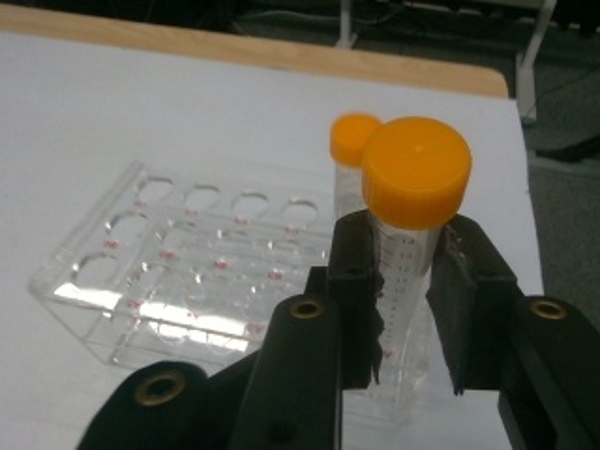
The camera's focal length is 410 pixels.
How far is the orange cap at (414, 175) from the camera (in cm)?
7.3
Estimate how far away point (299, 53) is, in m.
0.467
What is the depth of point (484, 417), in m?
0.199
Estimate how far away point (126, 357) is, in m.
0.211
